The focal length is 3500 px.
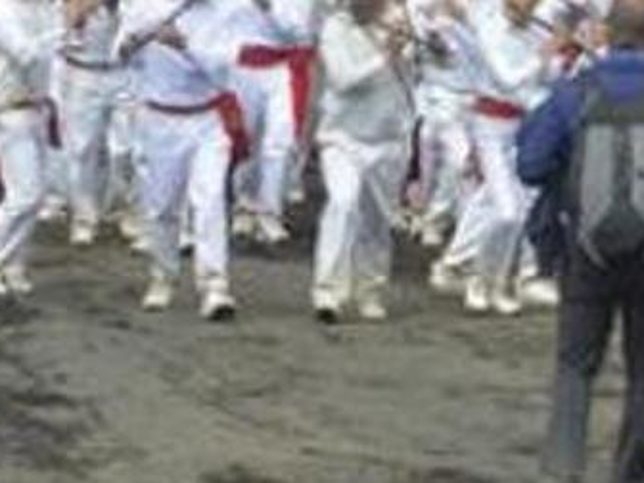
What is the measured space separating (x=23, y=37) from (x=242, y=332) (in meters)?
2.28

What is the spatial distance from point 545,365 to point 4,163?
3106 mm

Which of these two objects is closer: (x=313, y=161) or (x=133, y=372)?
(x=133, y=372)

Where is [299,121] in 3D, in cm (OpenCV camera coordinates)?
(-12, -64, 1866)

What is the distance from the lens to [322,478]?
13.5 metres

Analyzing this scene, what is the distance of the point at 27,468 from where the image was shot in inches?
533

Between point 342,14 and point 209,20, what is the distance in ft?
2.55

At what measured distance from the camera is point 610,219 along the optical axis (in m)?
12.6

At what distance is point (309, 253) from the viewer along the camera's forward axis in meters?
19.3

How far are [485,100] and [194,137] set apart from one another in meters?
1.65

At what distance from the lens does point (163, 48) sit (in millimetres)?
16958

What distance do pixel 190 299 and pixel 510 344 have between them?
1.68 meters

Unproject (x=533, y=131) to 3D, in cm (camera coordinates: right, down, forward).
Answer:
(78, -40, 1286)

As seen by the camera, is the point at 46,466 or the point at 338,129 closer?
the point at 46,466

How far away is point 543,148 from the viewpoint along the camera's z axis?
1281 cm

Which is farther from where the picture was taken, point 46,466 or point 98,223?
point 98,223

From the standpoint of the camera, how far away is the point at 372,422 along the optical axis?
1464 centimetres

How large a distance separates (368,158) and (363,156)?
0.04 meters

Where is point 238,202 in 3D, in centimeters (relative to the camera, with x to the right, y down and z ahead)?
(-47, -22, 1962)

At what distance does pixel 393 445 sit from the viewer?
14.2 meters

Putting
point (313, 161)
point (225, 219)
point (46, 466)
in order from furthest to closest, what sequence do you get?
point (313, 161), point (225, 219), point (46, 466)

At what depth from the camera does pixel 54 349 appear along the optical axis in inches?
628

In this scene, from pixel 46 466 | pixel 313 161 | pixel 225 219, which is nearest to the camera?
pixel 46 466
